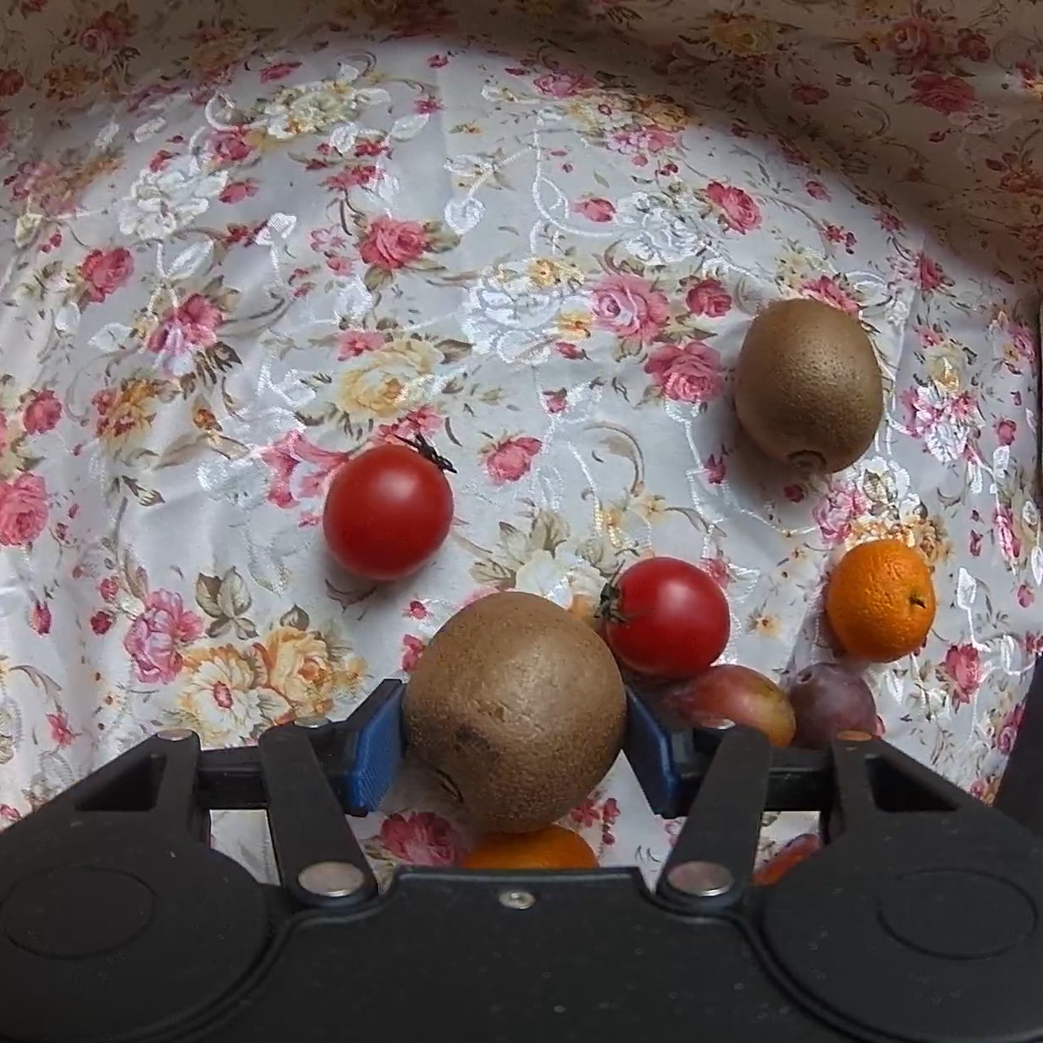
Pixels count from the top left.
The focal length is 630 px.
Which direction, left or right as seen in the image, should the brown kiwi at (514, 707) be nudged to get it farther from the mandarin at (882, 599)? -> Left
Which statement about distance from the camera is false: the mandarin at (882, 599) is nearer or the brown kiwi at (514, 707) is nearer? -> The mandarin is nearer
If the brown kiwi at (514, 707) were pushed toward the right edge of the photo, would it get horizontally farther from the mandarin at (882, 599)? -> No
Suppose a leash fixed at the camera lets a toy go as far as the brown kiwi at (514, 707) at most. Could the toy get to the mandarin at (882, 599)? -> No
